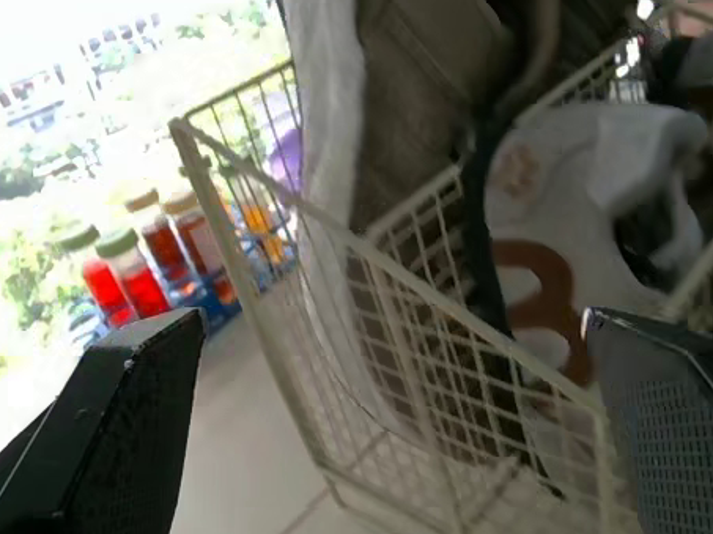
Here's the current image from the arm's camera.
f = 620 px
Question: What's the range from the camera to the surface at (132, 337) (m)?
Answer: 0.080

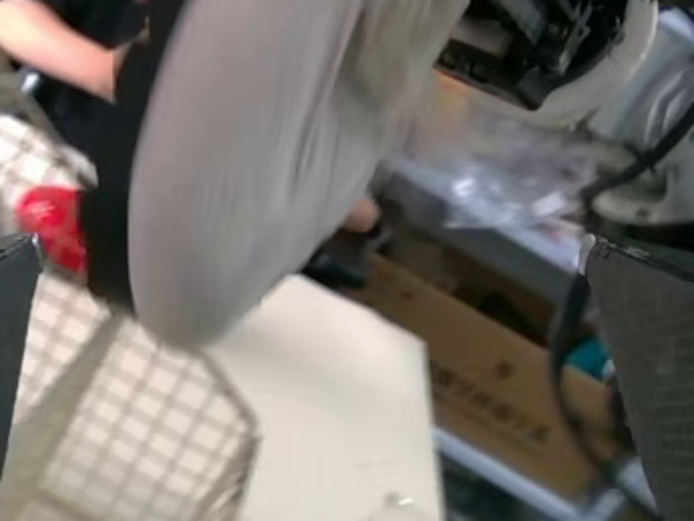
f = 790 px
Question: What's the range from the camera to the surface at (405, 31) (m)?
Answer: 0.126

